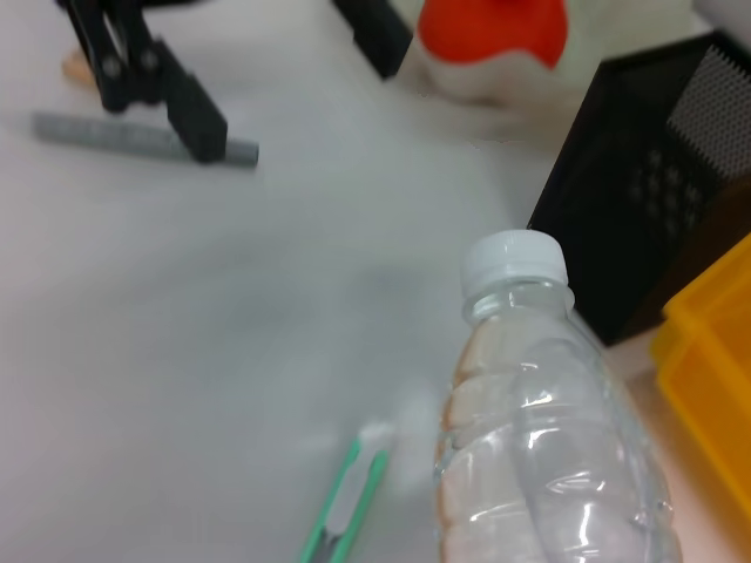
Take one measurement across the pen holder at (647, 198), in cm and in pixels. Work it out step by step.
Physical size ≈ 14.0 cm
Edges: (592, 327), (726, 35)
Size in pixels = √((726 − 592)² + (327 − 35)²) = 321 px
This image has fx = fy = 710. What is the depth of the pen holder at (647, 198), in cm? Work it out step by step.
Distance = focal length × physical size ÷ size in pixels = 710 × 14.0 ÷ 321 = 31.0 cm
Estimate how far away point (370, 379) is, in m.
0.31
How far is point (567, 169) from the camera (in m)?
0.32
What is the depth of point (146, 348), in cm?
30.6
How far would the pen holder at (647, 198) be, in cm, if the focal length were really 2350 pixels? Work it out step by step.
Distance = focal length × physical size ÷ size in pixels = 2350 × 14.0 ÷ 321 = 102.5 cm
